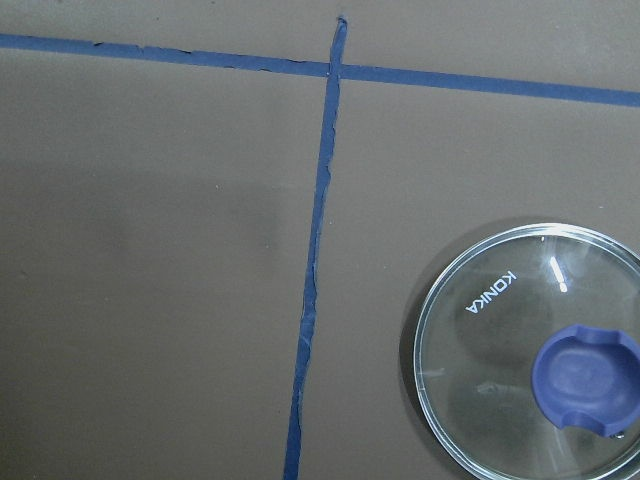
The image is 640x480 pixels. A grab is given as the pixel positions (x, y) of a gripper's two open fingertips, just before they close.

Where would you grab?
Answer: [[470, 274], [500, 308]]

